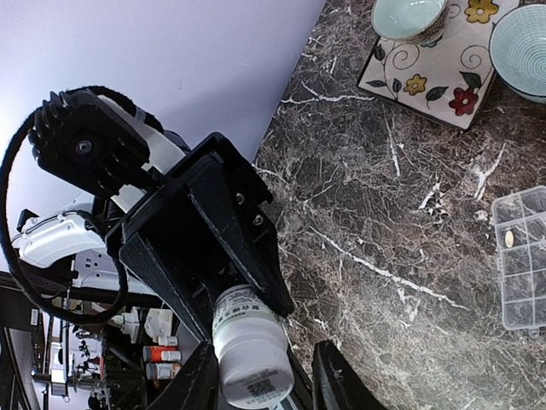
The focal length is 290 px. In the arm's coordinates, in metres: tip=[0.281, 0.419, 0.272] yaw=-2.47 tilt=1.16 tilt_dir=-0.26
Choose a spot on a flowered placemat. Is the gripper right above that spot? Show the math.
Flowered placemat: at (426, 81)
Where the gripper would land: (265, 354)
Offset right in the image ~ 0.019 m
Offset up in the image ~ 0.279 m
Image right, in the arm's axes = (cos(yaw), sin(yaw)) = (cos(-2.47), sin(-2.47)) = (-0.783, -0.622)
Image up, in the arm's axes = (-sin(yaw), cos(yaw)) = (0.622, -0.783)
Move = offset right * image right + offset up * image up = 0.019 * (-0.783, -0.622) + 0.279 * (0.622, -0.783) = (0.159, -0.230) m
New position = tip + move = (0.281, 0.419) + (0.159, -0.230) = (0.440, 0.189) m
Length of the move = sqrt(0.159**2 + (-0.230)**2) = 0.280 m
Lined up (within 0.02 m)? 0.280 >= 0.02, so no
